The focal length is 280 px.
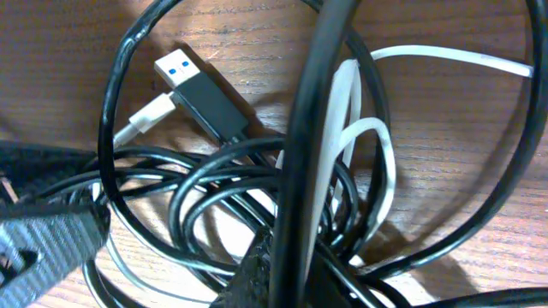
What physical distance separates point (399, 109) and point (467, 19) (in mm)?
33

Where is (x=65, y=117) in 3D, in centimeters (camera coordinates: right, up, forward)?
(-9.8, 1.7, 13.1)

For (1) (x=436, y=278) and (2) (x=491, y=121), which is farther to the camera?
(1) (x=436, y=278)

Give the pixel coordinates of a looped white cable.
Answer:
(390, 161)

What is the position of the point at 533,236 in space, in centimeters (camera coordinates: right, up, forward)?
(9.4, -3.0, 10.0)

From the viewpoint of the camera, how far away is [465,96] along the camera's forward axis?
3.62 inches

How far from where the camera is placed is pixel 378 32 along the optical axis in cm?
9.2

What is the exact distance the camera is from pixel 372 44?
9.4 cm

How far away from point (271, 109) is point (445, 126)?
0.204 ft

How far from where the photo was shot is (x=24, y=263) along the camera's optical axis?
0.228 ft

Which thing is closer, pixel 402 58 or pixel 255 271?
pixel 255 271

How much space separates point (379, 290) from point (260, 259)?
2.70 inches

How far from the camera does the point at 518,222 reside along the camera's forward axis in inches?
3.91

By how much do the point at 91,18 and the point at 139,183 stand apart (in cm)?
7.3

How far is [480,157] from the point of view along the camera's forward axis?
96mm

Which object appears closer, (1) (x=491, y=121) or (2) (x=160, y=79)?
(1) (x=491, y=121)

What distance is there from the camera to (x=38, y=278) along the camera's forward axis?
73 mm

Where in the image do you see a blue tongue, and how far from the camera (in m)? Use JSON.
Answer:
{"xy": [186, 64], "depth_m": 0.105}

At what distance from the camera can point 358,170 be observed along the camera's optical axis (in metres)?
0.11
